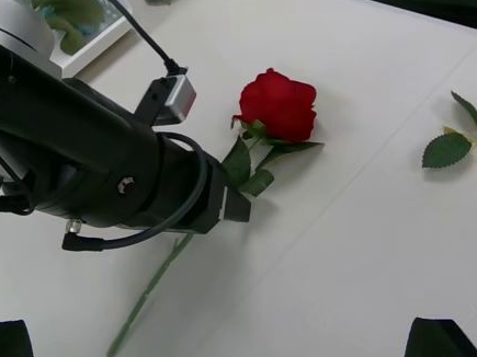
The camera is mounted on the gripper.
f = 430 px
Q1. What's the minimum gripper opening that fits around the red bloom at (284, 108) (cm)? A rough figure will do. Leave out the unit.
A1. 8

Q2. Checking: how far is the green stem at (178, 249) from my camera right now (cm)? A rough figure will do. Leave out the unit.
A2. 41

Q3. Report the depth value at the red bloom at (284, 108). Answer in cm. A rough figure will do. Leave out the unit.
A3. 41

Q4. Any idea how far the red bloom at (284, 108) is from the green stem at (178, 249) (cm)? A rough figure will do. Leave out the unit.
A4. 17

